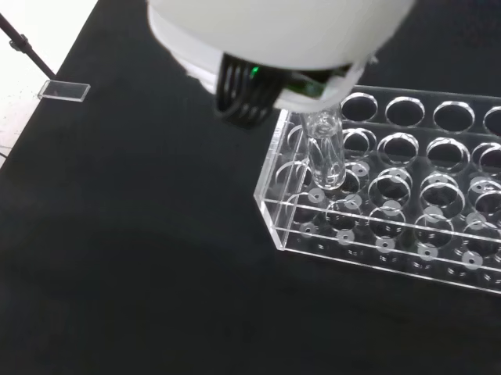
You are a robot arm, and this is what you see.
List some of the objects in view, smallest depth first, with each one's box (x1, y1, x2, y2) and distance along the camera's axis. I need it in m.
- clear glass slide: [254, 86, 501, 294]; 0.291 m
- clear glass slide: [38, 80, 90, 102]; 0.416 m

